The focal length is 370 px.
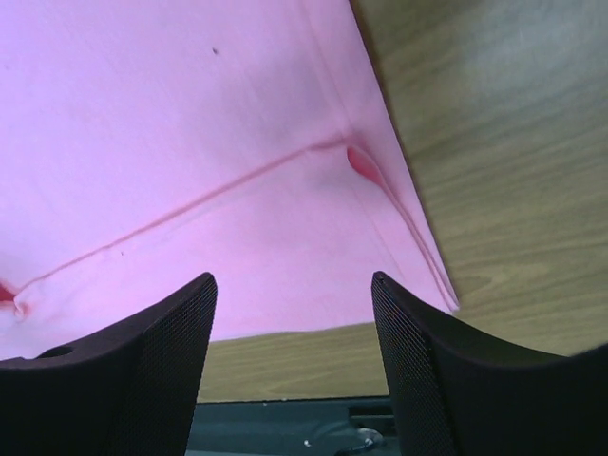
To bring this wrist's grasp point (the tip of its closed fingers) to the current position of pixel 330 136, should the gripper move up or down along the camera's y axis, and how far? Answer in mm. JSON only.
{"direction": "up", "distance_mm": 63}

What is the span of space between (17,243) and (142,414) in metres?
0.301

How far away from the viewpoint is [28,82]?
0.647ft

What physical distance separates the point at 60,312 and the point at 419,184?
0.370 m

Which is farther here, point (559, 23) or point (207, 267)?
point (207, 267)

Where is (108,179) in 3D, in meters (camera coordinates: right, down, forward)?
(-0.123, -0.032, 0.230)

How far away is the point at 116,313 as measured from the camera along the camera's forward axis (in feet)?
1.121

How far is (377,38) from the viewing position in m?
0.144

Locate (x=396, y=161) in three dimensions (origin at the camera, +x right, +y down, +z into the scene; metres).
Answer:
(0.042, -0.032, 0.174)

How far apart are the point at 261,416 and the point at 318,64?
0.386 metres

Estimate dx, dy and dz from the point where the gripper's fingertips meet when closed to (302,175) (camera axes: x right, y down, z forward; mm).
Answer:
(4, -48, 43)

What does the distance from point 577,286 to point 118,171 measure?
0.266m

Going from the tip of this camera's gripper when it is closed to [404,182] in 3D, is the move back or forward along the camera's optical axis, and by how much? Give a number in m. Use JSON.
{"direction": "forward", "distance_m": 0.031}

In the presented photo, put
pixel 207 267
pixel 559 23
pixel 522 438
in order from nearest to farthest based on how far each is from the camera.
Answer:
pixel 522 438
pixel 559 23
pixel 207 267

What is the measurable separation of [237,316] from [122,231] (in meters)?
0.106

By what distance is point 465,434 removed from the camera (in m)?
0.065

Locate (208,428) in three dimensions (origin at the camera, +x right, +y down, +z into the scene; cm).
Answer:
(-13.0, 26.4, 49.1)

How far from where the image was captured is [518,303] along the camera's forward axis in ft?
0.700

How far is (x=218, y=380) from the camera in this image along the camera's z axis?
0.384 m

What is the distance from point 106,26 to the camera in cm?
16.7

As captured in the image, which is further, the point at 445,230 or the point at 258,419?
the point at 258,419

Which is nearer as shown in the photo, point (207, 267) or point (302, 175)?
point (302, 175)

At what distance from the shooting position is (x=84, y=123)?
0.206 m

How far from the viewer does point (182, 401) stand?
0.355 feet

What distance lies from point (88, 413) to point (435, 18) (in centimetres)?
15.5

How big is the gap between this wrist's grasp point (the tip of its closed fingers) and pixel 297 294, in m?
0.110

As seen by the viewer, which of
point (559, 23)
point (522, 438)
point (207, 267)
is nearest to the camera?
point (522, 438)
